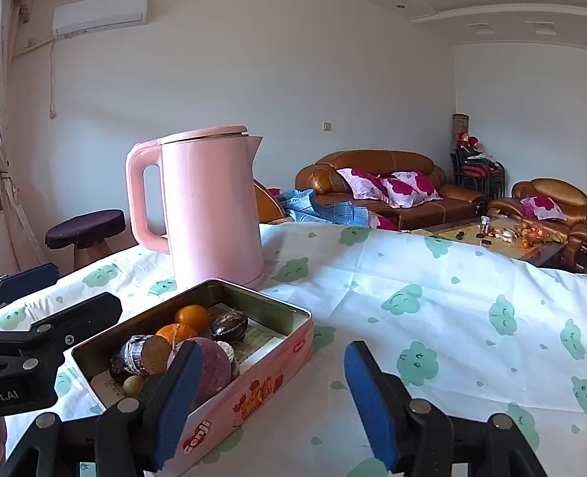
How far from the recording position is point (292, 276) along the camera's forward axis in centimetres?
45.0

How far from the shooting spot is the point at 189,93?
7.207ft

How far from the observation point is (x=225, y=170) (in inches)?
14.25

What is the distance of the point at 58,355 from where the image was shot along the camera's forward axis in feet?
0.280

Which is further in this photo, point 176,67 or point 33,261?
point 176,67

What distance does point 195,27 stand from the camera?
204.0 centimetres

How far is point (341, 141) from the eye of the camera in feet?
9.978

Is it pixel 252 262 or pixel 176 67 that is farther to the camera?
pixel 176 67

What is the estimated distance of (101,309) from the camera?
0.122 meters

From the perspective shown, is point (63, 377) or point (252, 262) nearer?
point (63, 377)

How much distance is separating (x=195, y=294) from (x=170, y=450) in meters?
0.281

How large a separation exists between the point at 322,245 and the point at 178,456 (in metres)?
0.370

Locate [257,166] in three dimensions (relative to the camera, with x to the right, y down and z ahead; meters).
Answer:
(-0.325, -0.661, 2.665)

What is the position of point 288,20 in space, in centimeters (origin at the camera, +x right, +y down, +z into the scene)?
(-0.7, -220.5, 241.1)

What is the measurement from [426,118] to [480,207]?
1.441 m

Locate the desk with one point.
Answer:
[438,323]

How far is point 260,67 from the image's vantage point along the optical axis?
243.1 cm

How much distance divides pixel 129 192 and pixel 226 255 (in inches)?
6.78
